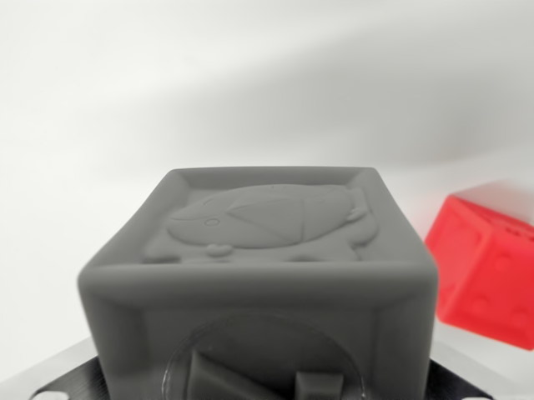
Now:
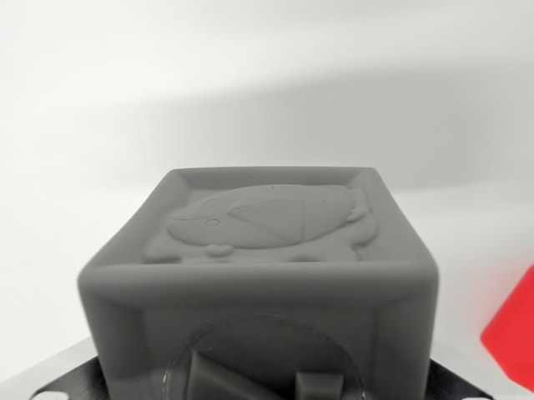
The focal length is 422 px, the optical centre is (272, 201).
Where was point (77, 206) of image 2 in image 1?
[12, 186]
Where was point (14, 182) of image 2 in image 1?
out of view
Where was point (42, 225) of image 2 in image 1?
out of view
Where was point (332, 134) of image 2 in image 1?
[236, 90]
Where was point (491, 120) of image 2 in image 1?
[383, 59]
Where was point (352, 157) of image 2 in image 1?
[259, 110]
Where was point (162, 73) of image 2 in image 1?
[68, 50]
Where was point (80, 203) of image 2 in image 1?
[14, 183]
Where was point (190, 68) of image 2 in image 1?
[93, 42]
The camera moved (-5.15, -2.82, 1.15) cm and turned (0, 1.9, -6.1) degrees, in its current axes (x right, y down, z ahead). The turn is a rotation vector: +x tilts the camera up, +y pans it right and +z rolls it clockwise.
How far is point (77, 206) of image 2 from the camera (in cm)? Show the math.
In image 1: (12, 186)
Lens distortion: small
Corrected for the turn = (12, 186) rotated by (0, -1.9, 6.1) degrees = (-5, 157)
Parallax in x = -5 - 77 = -82 px
Pixels from centre = -5 - 272 = -277 px
Depth = (focal length * move right - pixels from centre * move ahead) / parallax = (422 * (-5.15) - (-277) * 1.15) / (-82) = (-2173.3 - (-318.55)) / (-82) = -1854.75 / (-82) = 22.6 cm
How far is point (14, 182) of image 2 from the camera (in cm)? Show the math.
In image 1: out of view, so can't triangulate
Estimated depth ~ 22.9 cm
